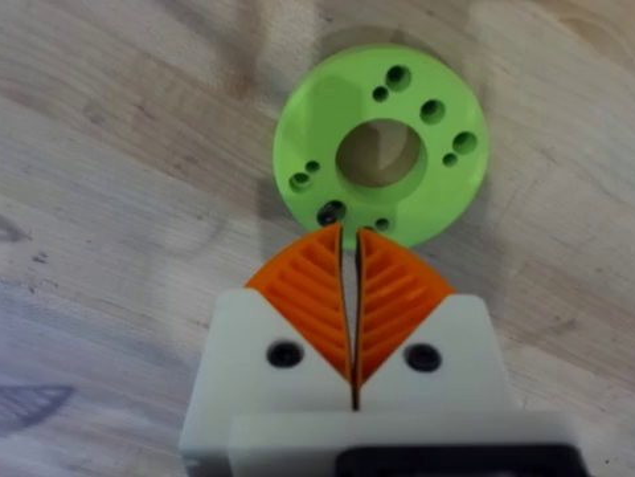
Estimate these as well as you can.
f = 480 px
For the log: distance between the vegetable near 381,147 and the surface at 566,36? 3.5 in.
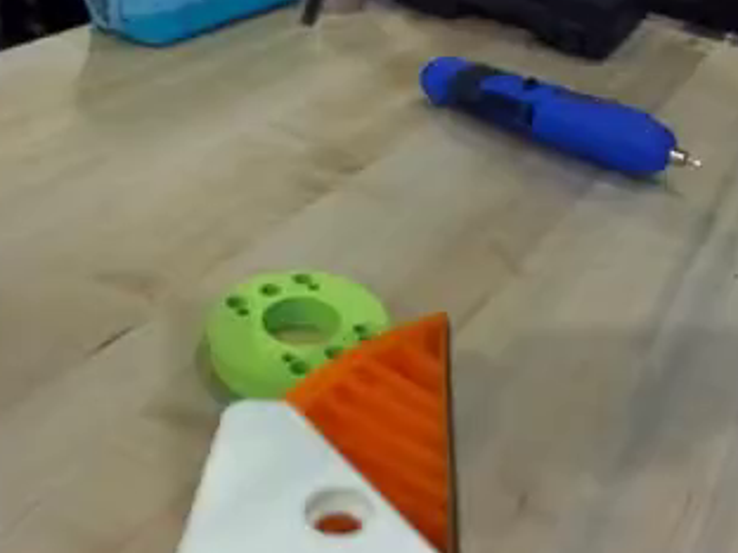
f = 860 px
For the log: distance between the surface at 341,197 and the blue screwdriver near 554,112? 7.4 in.
